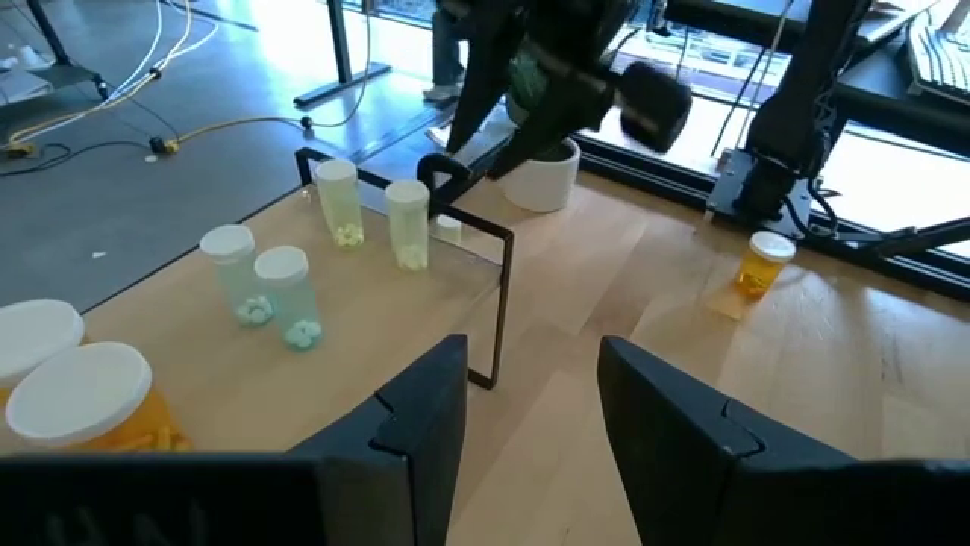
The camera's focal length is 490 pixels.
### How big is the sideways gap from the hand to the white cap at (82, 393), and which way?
6.8 inches left

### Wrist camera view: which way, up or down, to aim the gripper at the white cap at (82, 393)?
down

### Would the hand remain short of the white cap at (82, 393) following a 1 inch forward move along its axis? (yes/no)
yes

